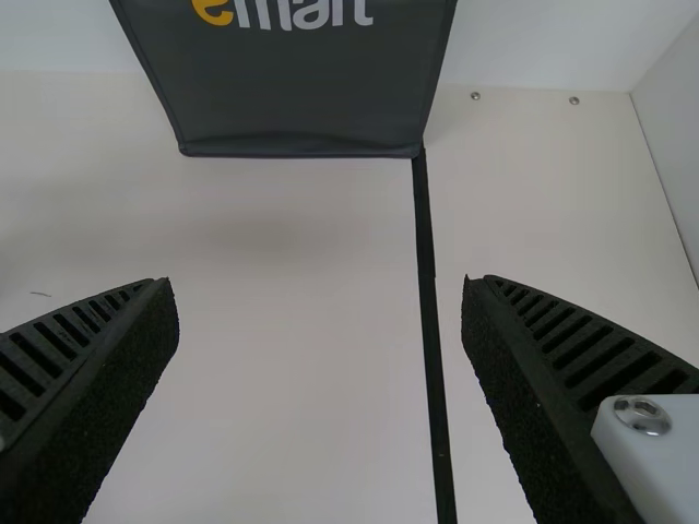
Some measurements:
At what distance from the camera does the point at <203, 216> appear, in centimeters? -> 49.0 cm
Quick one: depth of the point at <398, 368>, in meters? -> 0.427 m
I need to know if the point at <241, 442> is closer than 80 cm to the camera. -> yes
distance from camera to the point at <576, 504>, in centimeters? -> 6.1 cm
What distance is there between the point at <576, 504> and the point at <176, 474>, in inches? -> 15.7 in
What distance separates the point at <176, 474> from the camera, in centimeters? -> 37.8 cm
